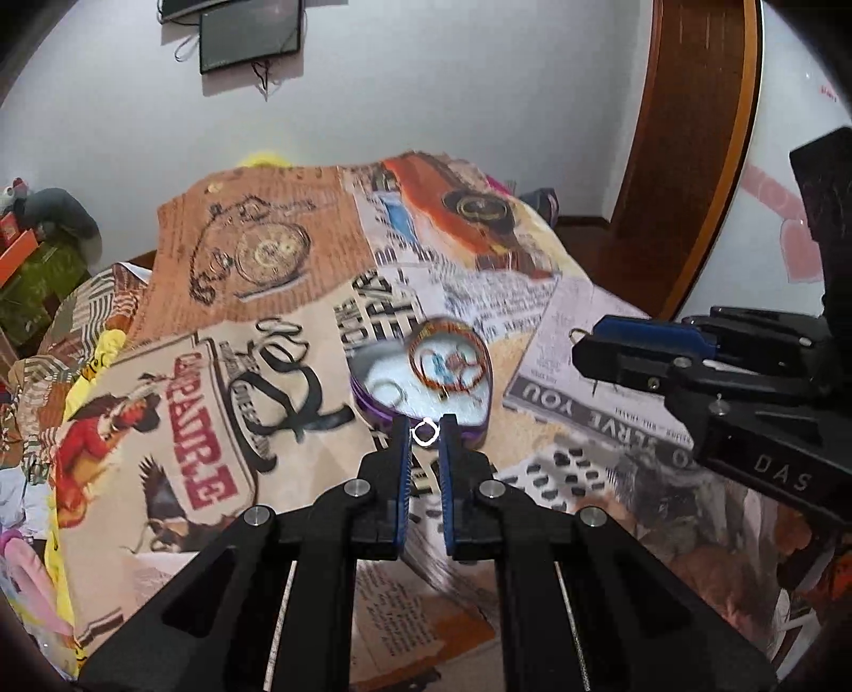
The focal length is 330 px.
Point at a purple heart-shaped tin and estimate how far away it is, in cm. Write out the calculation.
Pixel: (368, 411)
Edge pixels: (349, 363), (493, 387)
Size in pixels = √((493 - 349)² + (387 - 363)²) = 146 px
Actual size ≈ 9.8 cm
Distance from the camera = focal length × actual size / size in pixels = 330 × 9.8 / 146 = 22.2 cm
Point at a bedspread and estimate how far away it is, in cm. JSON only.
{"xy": [255, 372], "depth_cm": 25.4}
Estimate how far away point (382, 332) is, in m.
0.272
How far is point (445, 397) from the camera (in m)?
0.215
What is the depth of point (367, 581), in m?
0.133
